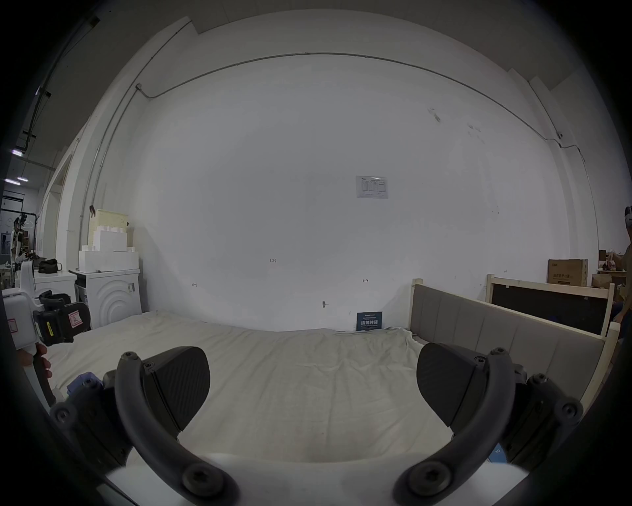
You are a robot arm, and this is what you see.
point (261, 270) depth value:
4.0 feet
spatial distance point (173, 335) to point (373, 259):
4.4 feet
farther of point (188, 111) and point (431, 346):
Point (188, 111)
further back: point (394, 195) or point (173, 335):
Point (394, 195)
range to point (192, 283):
4.0 feet
camera depth of point (373, 259):
4.0 feet
